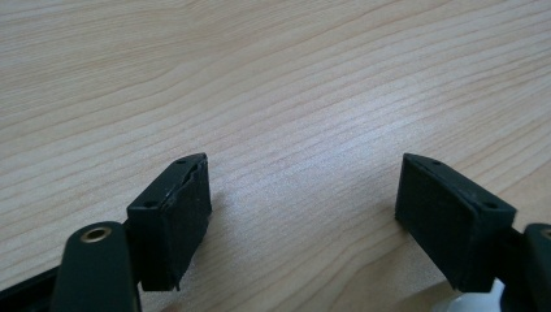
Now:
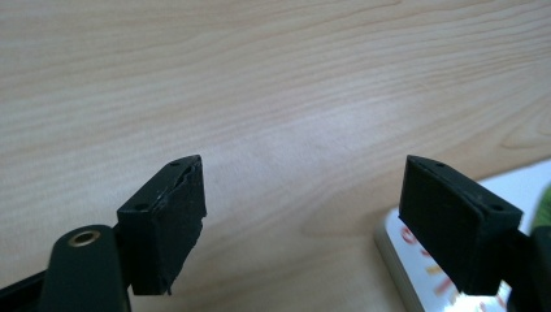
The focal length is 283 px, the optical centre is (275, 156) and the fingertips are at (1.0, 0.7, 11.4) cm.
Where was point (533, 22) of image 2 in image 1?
out of view
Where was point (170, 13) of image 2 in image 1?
[145, 45]
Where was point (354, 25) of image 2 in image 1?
[366, 28]
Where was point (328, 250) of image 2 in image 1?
out of view
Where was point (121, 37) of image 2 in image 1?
[87, 81]
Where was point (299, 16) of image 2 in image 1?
[297, 27]
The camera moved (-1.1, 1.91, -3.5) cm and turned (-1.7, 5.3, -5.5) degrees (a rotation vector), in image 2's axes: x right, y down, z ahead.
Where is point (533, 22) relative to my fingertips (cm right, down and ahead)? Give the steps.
Same point in image 1: out of view, so can't triangulate
Depth by eye ~ 22.2 cm
Right of the camera ~ 20.4 cm
Down from the camera ~ -10.6 cm
Offset = (right, down, depth) - fingertips = (20.4, -10.6, 22.2) - (1.0, 0.7, 11.4) = (19.4, -11.3, 10.8) cm
Between the fingers? no
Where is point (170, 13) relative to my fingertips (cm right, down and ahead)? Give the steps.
Same point in image 1: (145, 45)
Lens distortion: small
With the camera's turn undone = (145, 45) rotated by (1.7, -5.3, 5.5) degrees = (122, 16)
Disparity in x = 122 - 170 = -48 px
Pixels from centre = 122 - 275 = -153 px
Depth = (focal length * move right - pixels from centre * move ahead) / disparity = (283 * (-1.1) - (-153) * (-3.5)) / (-48) = (-311.3 - 535.5) / (-48) = -846.8 / (-48) = 17.6 cm
Right of the camera = (x - centre x) * depth / focal length = (170 - 275) * 17.6 / 283 = -6.5 cm
Down from the camera = (y - centre y) * depth / focal length = (13 - 156) * 17.6 / 283 = -8.9 cm
Offset = (right, down, depth) - fingertips = (-6.5, -8.9, 17.6) - (1.0, 0.7, 11.4) = (-7.5, -9.6, 6.2) cm
Between the fingers? no
